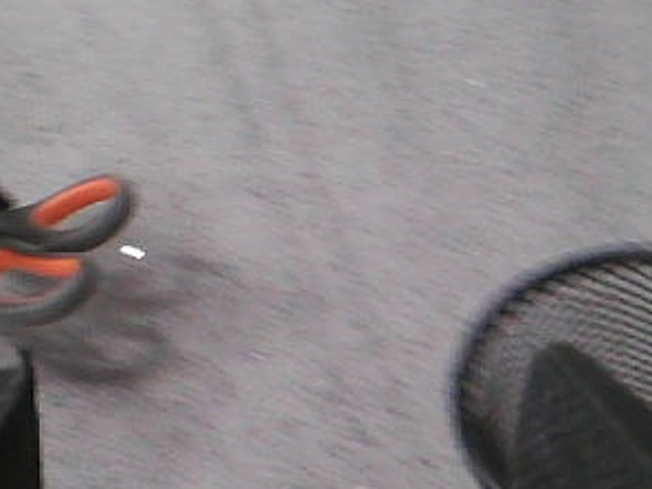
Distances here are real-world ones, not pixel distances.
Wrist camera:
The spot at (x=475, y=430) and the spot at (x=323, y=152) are 11 inches apart.
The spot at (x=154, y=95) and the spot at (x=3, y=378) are 20 inches apart.
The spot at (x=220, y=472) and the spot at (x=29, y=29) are 18 inches apart.
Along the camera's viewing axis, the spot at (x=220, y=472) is 15 inches out.
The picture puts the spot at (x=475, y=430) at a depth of 10 inches.
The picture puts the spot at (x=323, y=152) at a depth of 21 inches.
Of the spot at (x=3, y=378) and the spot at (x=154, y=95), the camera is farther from the spot at (x=154, y=95).
